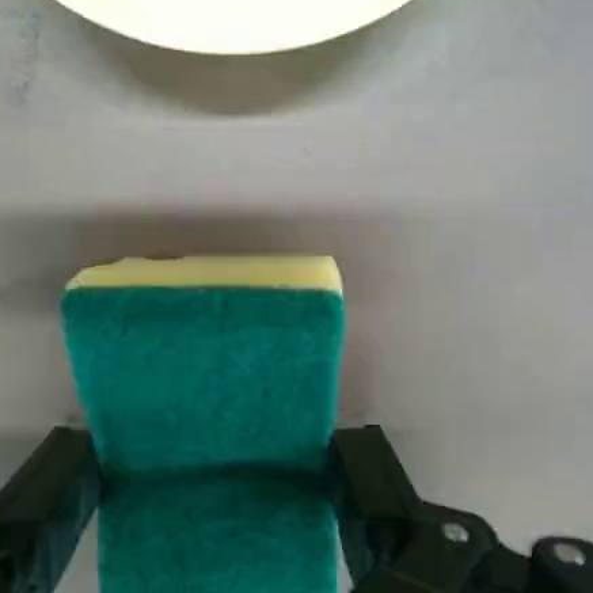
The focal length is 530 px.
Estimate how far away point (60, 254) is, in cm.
15.2
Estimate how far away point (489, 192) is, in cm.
14.9
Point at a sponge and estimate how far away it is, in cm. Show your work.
Pixel: (205, 358)
Endpoints: (90, 424), (331, 424)
Apparent size = 331 - 90 = 241 px
True size ≈ 5.7 cm
Distance from the camera = focal length × true size / apparent size = 530 × 5.7 / 241 = 12.5 cm
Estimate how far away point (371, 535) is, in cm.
9.8
